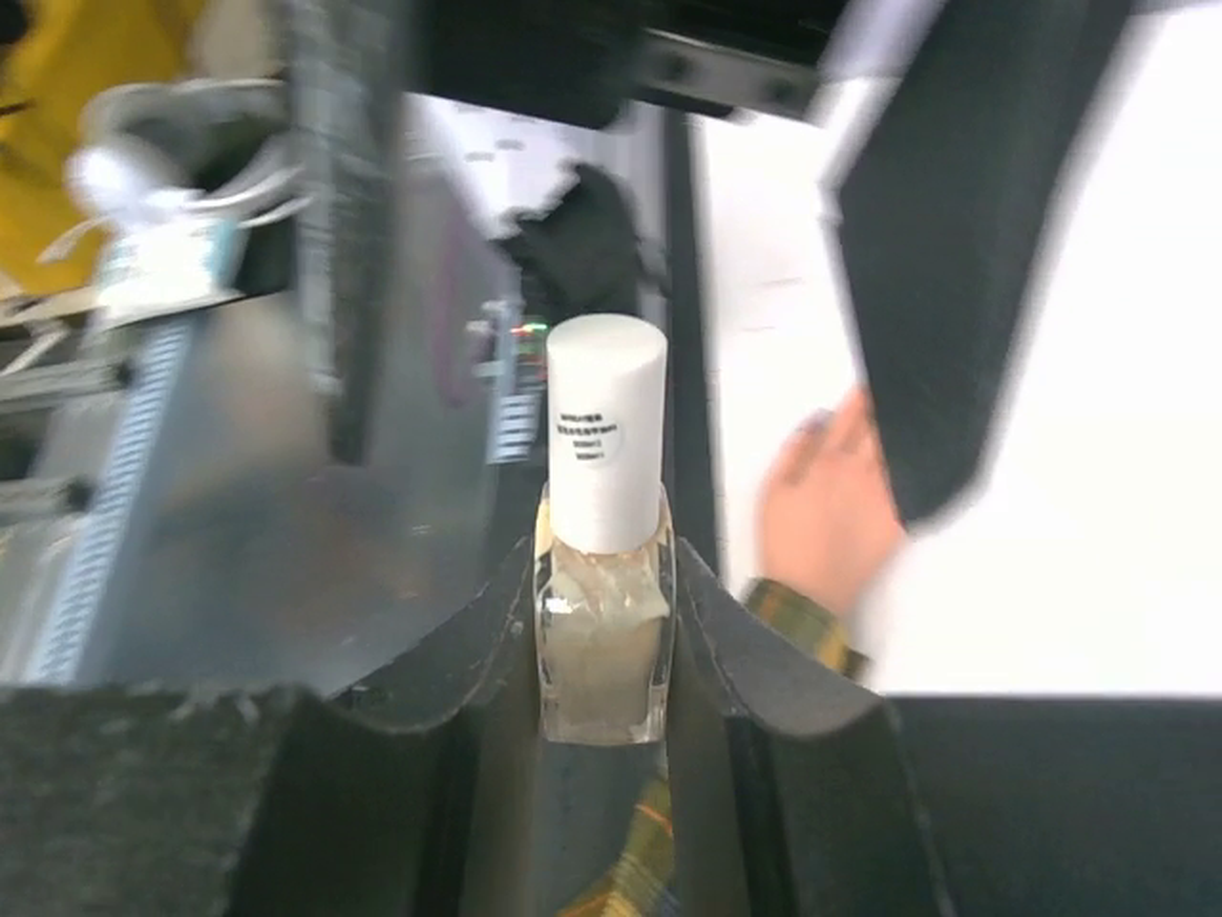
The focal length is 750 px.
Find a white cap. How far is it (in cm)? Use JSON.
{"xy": [604, 358], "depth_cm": 9.4}
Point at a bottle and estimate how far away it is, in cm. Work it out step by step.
Position in the image: (604, 539)
Opposite edges: (537, 529), (671, 529)
Span in the image = 671 - 537 = 134 px
Actual span ≈ 2.0 cm
Distance = focal length · actual span / span in the image = 750 · 2.0 / 134 = 11.2 cm
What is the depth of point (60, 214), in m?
2.040
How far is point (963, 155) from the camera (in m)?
0.110
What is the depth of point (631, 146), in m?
0.677
